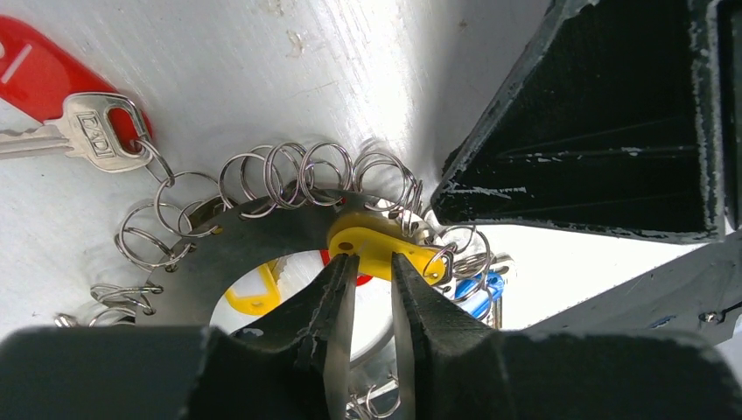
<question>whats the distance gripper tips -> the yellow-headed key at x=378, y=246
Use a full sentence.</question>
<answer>The gap from the gripper tips to the yellow-headed key at x=378, y=246 is around 0.9 centimeters.</answer>
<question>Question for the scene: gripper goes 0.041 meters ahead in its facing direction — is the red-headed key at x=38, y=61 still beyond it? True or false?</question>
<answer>false</answer>
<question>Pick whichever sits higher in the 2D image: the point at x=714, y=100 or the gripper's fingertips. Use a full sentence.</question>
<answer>In the 2D image, the point at x=714, y=100 appears higher than the gripper's fingertips.</answer>
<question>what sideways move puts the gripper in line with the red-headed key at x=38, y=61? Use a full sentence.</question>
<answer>The lateral move that lines the hand up with the red-headed key at x=38, y=61 is 9.2 centimeters left.</answer>
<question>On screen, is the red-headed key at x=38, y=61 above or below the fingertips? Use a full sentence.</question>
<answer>In the 2D image, the red-headed key at x=38, y=61 is above the fingertips.</answer>
